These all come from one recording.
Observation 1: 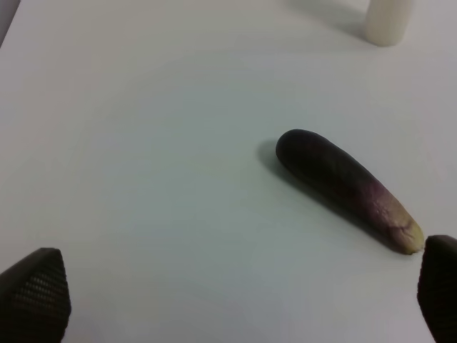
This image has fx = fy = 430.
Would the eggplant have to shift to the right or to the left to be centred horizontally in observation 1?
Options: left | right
left

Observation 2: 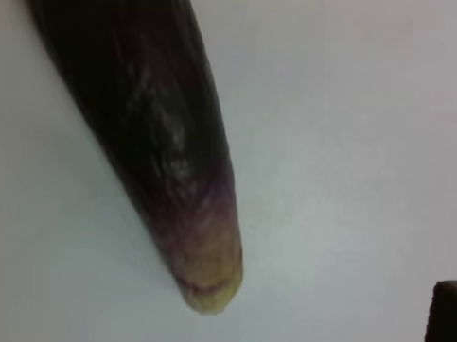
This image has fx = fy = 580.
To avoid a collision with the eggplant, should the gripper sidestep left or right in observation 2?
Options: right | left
right

